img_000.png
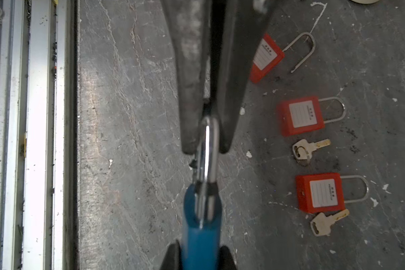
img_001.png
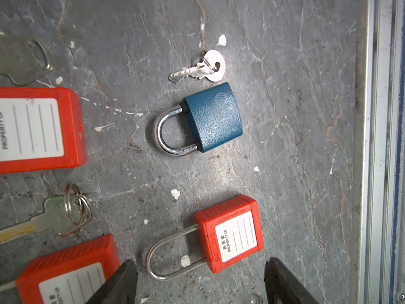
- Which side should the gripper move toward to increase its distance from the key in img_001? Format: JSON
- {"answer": "right"}
